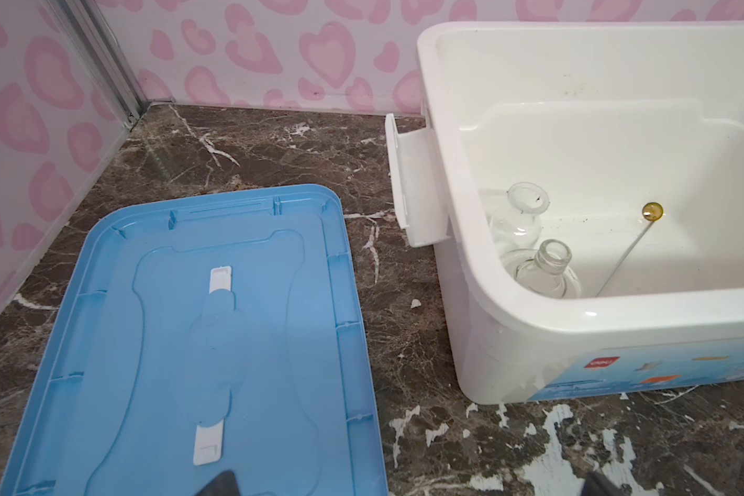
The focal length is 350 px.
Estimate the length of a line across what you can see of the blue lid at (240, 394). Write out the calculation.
Real size ≈ 25.5 cm
Endpoints: (30, 396), (373, 393)
Size in pixels = √((373 - 30)² + (396 - 393)²) = 343 px
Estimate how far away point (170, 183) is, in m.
0.406
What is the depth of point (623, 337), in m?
0.131
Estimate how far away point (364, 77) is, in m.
0.492
